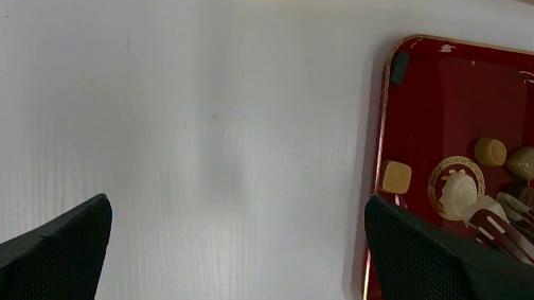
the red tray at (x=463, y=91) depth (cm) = 35.5
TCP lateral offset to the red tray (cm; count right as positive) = 19.1
